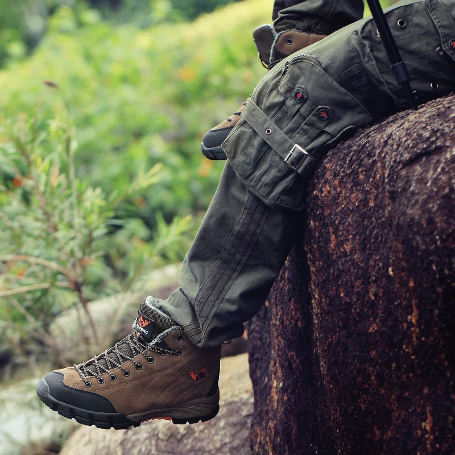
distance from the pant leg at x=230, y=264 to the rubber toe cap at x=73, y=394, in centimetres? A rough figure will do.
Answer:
Close to 35 cm.
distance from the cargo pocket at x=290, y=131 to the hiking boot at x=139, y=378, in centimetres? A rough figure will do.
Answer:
Close to 48 cm.
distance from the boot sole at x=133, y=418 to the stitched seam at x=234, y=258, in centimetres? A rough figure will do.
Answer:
Close to 32 cm.
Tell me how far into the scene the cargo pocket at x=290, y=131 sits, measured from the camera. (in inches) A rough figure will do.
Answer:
46 in from the camera.
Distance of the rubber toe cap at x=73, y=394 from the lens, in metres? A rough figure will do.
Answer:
Close to 1.25 m.
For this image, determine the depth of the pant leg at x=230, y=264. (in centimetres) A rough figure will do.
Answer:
It's roughly 121 cm from the lens.
